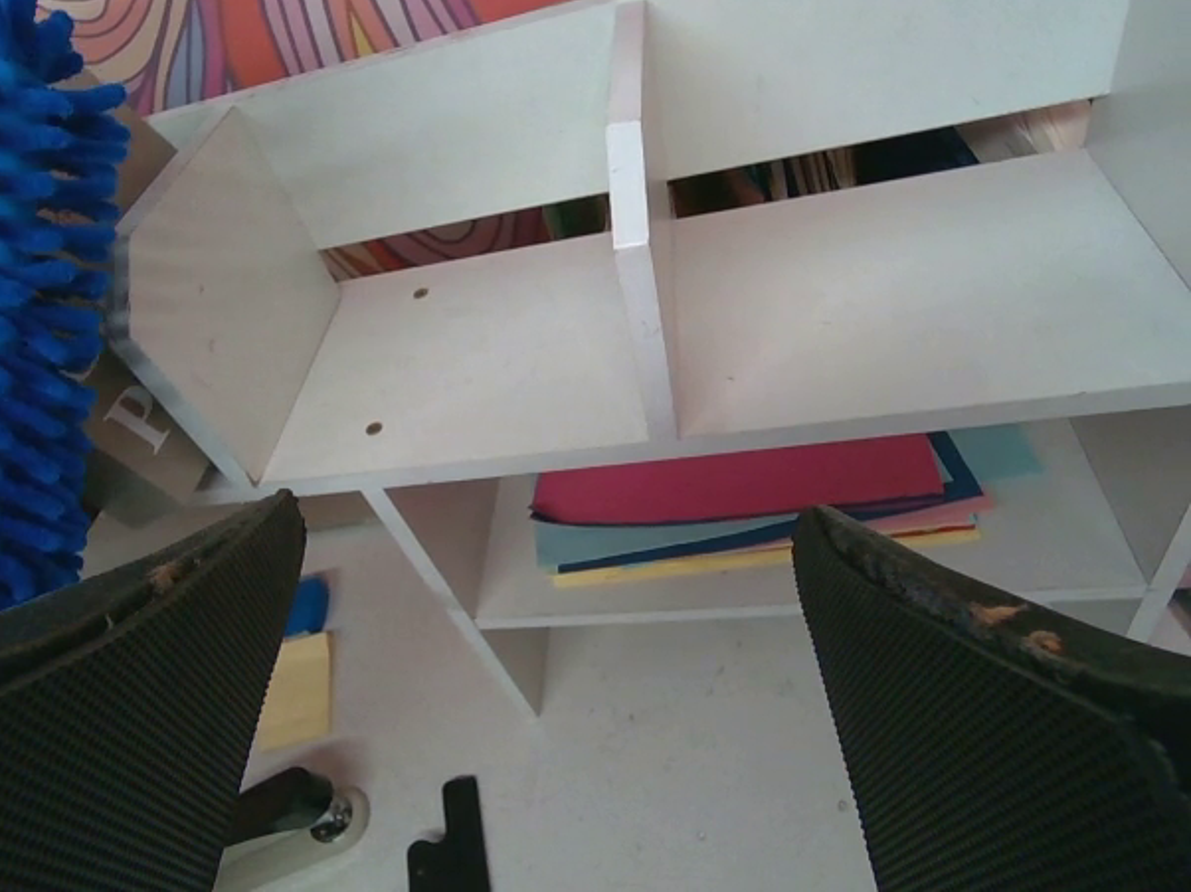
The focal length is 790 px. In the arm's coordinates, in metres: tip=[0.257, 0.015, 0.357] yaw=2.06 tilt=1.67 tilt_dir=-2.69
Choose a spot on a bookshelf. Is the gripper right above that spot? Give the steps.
Bookshelf: pixel (996, 293)
Spot straight below the gripper: (654, 747)
Offset right in the picture: about 0.149 m
Offset up in the picture: about 0.156 m
Picture right, in the arm's axes = (cos(yaw), sin(yaw)) = (cos(2.06), sin(2.06)) = (-0.470, 0.883)
Picture up, in the arm's axes = (-sin(yaw), cos(yaw)) = (-0.883, -0.470)
Move = offset right * picture right + offset up * picture up = 0.149 * (-0.470, 0.883) + 0.156 * (-0.883, -0.470) = (-0.208, 0.058) m
New position = tip + move = (0.257, 0.015) + (-0.208, 0.058) = (0.049, 0.073) m
Length of the move = sqrt((-0.208)^2 + 0.058^2) = 0.216 m
Lined up (within 0.02 m)? 0.216 >= 0.02, so no
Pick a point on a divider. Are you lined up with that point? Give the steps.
Divider: pixel (634, 139)
Spot straight below the gripper: (654, 747)
Offset right in the picture: about 0.028 m, ignoring height (the point only appears left of the landing spot because of the viewpoint)
Offset up in the picture: about 0.133 m
Picture right, in the arm's axes = (cos(yaw), sin(yaw)) = (cos(2.06), sin(2.06)) = (-0.470, 0.883)
Picture up, in the arm's axes = (-sin(yaw), cos(yaw)) = (-0.883, -0.470)
Move = offset right * picture right + offset up * picture up = 0.028 * (-0.470, 0.883) + 0.133 * (-0.883, -0.470) = (-0.131, -0.038) m
New position = tip + move = (0.257, 0.015) + (-0.131, -0.038) = (0.126, -0.023) m
Length of the move = sqrt((-0.131)^2 + (-0.038)^2) = 0.136 m
Lined up (within 0.02 m)? 0.136 >= 0.02, so no
